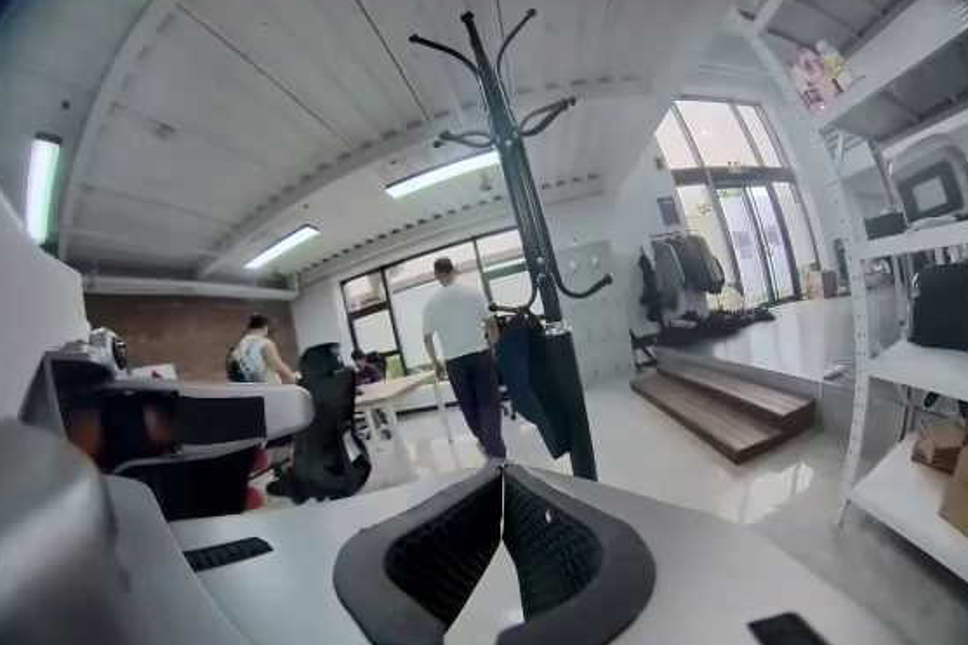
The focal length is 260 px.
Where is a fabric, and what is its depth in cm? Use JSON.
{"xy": [457, 310], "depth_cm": 184.9}
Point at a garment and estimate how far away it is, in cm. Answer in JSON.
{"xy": [473, 374], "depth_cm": 189.9}
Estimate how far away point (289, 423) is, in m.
0.100
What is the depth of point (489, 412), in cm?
191.8
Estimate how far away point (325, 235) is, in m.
3.073
